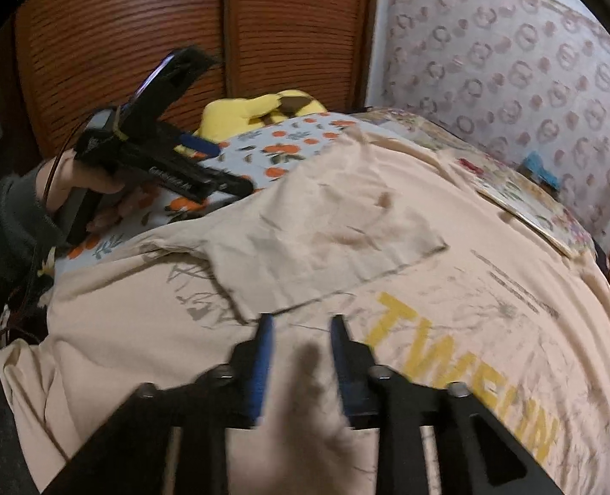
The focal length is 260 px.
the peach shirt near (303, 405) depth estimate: 103 millimeters.
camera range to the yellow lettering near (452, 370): 114 millimeters.
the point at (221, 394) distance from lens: 65 millimeters.
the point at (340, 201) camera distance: 191 millimeters.
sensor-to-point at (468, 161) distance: 940 millimeters.
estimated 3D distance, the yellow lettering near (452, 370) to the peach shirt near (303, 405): 81 millimeters.
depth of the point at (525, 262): 171 millimeters.
